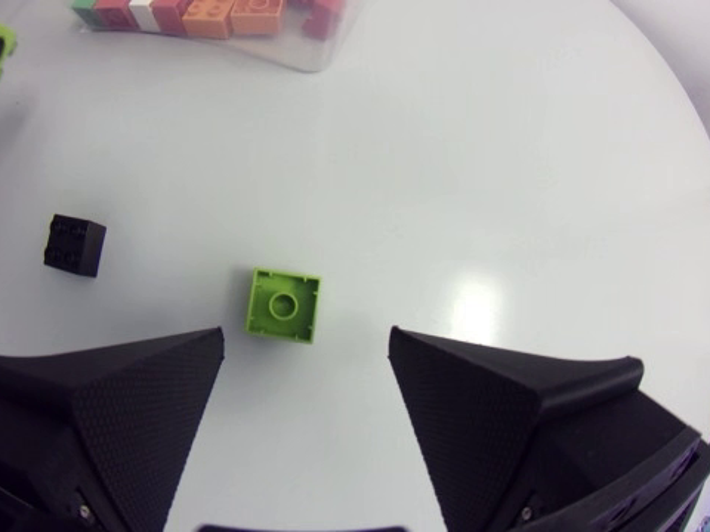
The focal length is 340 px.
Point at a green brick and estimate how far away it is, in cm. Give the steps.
Pixel: (283, 302)
Edges: (250, 300), (315, 310)
Span in the image = √((315 - 250)² + (310 - 300)²) = 66 px
Real span ≈ 3.1 cm
Distance = focal length × real span / span in the image = 340 × 3.1 / 66 = 16.0 cm
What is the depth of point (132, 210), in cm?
17.8
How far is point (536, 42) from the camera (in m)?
0.210
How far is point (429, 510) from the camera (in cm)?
15.5
